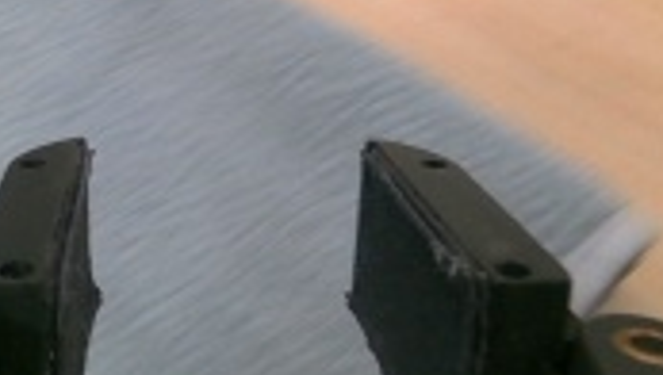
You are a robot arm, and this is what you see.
At what distance from the camera does the spot at (109, 193) appear? 189 mm
In terms of depth, which comes first from the camera: the spot at (247, 246) or the spot at (542, 51)? The spot at (247, 246)
Please determine how far apart the spot at (231, 223) and the spot at (427, 132) are. 49 mm
